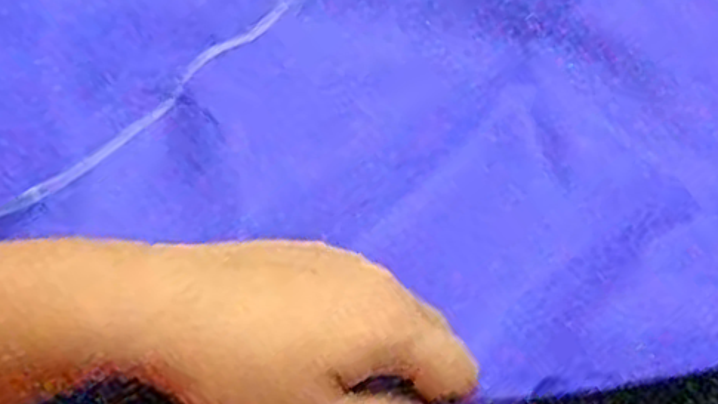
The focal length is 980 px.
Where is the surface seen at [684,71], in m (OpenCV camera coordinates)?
(0.214, -0.087, 0.624)

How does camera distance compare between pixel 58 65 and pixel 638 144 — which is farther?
pixel 58 65

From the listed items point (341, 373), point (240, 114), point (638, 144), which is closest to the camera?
point (341, 373)

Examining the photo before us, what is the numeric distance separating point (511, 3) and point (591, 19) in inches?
2.23

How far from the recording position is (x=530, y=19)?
66.3 centimetres

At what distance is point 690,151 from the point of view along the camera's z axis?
0.575 meters

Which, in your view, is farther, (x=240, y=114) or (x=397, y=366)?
(x=240, y=114)

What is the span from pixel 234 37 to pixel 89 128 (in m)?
0.114

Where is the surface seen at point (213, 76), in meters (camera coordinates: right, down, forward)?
(-0.093, -0.083, 0.672)

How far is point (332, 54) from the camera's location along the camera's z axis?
673mm

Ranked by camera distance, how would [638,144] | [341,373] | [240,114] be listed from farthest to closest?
[240,114], [638,144], [341,373]

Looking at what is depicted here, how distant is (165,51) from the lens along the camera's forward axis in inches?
26.78

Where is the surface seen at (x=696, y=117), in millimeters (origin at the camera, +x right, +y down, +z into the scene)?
(212, -54, 596)

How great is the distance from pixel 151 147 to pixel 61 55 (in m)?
0.094

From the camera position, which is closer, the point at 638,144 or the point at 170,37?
the point at 638,144

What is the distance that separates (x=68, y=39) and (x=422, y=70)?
229mm

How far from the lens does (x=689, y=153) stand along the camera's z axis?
1.885ft

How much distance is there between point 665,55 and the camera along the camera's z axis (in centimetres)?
63.5

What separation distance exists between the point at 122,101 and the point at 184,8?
0.087 m

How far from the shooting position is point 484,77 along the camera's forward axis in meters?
0.647

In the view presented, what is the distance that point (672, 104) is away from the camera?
23.81 inches

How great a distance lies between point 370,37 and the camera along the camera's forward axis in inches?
26.66

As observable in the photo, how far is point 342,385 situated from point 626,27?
0.413 m
